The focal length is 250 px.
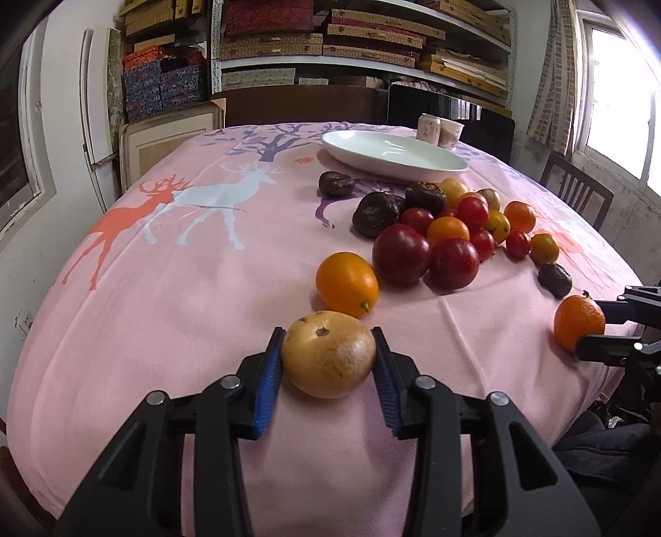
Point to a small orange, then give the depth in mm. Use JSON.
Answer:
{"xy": [347, 283], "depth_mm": 135}

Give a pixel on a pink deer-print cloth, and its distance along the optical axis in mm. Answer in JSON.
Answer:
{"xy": [186, 256], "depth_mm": 175}

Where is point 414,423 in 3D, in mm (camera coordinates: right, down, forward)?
(26, 45, 62)

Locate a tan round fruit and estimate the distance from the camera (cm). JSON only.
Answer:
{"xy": [329, 353], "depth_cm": 9.4}

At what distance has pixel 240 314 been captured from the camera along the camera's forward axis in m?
0.14

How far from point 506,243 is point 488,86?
1686 mm

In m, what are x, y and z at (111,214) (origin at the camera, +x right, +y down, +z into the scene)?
(-0.262, -0.070, 0.221)

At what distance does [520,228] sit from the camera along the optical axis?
0.800ft

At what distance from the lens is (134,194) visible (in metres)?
0.26

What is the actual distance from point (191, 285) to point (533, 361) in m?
0.22

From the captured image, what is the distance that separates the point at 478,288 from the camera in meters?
0.16

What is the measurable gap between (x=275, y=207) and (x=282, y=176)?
3.95 inches

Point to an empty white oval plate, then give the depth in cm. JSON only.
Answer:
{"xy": [393, 151], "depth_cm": 45.8}

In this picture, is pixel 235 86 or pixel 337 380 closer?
pixel 337 380

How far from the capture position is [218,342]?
125mm

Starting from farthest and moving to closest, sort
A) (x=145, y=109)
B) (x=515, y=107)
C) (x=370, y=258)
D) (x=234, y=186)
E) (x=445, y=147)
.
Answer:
(x=515, y=107) > (x=145, y=109) > (x=445, y=147) > (x=234, y=186) > (x=370, y=258)

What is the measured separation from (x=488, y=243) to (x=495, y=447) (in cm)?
19.0

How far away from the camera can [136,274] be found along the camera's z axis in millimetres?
154

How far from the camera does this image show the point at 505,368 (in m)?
0.10

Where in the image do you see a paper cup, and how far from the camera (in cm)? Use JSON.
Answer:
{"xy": [451, 134], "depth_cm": 56.1}

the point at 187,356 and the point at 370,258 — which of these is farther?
the point at 370,258

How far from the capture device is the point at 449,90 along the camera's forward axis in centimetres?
119.9
